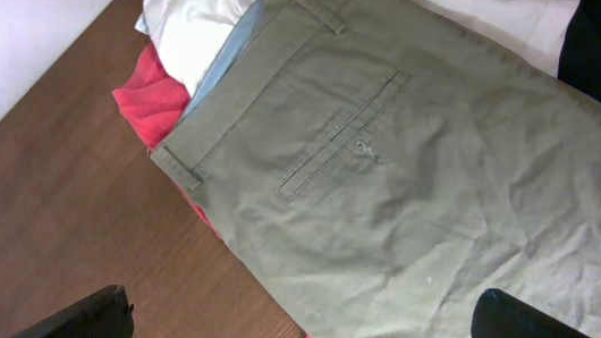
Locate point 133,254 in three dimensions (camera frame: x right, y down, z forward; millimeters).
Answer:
(-152, 78, 334)

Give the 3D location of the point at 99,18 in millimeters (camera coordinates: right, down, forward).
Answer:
(-216, -161, 394)

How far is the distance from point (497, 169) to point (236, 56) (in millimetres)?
226

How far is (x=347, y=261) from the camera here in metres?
0.264

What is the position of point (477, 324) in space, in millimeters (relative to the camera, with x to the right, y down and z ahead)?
(46, 40, 93)

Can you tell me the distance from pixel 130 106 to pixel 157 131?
3.5 centimetres

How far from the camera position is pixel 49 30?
366mm

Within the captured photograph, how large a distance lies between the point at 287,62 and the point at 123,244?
22.1cm

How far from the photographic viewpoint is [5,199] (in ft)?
1.214

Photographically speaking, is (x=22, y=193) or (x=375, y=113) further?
(x=22, y=193)

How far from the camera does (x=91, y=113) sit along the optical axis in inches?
14.63

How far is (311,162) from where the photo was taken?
283 millimetres

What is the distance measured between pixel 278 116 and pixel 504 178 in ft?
0.565

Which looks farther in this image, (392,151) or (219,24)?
(219,24)

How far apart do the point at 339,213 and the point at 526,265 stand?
0.130 m

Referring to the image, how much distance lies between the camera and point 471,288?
24.7cm

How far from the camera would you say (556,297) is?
23.7 centimetres

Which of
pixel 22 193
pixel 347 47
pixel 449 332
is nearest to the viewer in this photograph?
pixel 449 332

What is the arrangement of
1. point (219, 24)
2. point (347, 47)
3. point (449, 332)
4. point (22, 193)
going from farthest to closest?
point (22, 193)
point (219, 24)
point (347, 47)
point (449, 332)

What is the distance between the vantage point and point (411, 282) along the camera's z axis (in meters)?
0.254

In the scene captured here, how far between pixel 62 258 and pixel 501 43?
16.67 inches

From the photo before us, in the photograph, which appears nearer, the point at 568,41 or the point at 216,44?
the point at 568,41

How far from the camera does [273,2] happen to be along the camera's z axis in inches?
12.39
